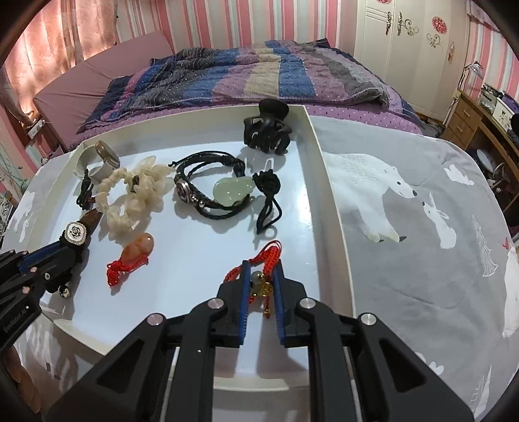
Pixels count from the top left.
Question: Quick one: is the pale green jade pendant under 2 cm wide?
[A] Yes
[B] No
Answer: [B]

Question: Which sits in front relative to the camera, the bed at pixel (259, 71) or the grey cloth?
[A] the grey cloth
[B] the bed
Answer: [A]

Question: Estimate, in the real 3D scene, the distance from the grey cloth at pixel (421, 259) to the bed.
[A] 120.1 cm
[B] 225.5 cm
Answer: [A]

